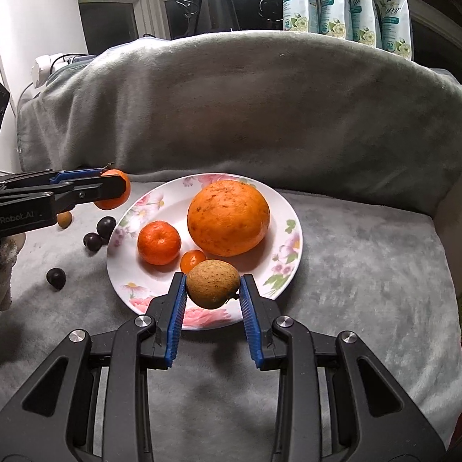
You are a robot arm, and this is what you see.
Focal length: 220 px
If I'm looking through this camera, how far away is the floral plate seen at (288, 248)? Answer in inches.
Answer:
About 6.9 in.
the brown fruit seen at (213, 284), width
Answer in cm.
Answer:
About 2.9 cm, judging by the image.
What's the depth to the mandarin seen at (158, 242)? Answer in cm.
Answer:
Looks like 18.8 cm.
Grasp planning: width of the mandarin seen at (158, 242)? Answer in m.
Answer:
The mandarin seen at (158, 242): about 0.041 m.
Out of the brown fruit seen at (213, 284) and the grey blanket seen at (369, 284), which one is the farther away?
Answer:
The grey blanket.
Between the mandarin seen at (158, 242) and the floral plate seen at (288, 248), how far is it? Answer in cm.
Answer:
Looks like 11.1 cm.
